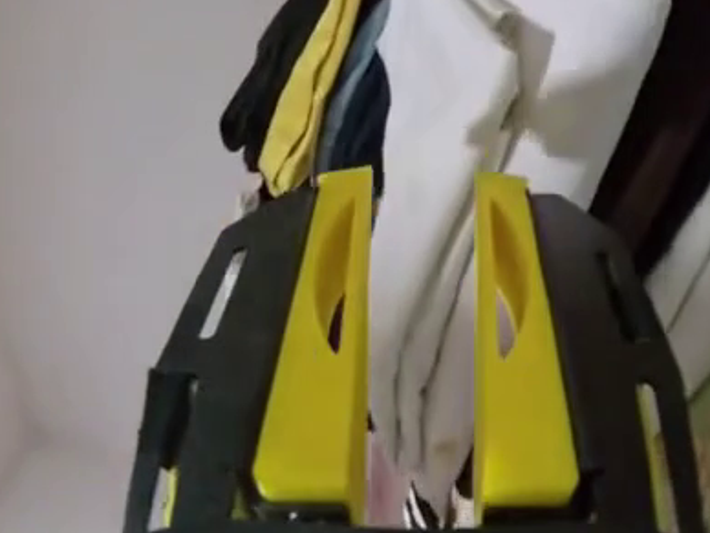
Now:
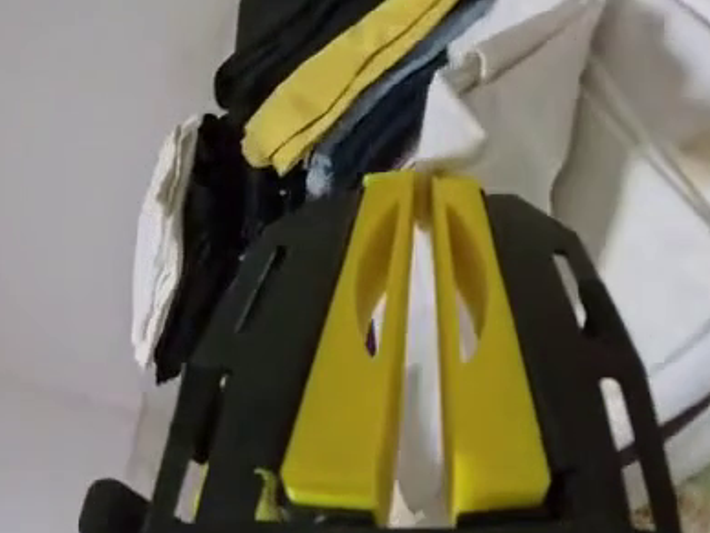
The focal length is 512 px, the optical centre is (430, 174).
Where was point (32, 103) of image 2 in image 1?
[149, 210]
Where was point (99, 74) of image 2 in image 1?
[205, 173]
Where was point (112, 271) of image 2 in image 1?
hidden
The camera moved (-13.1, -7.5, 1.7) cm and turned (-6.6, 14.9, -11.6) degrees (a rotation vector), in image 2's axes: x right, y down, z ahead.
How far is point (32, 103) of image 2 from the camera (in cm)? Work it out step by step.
In image 1: (149, 210)
Lens distortion: too large to triangulate
Depth by eye ≈ 153.1 cm
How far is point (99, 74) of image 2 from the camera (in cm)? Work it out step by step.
In image 1: (205, 173)
Lens distortion: too large to triangulate
Depth by eye ≈ 156.6 cm
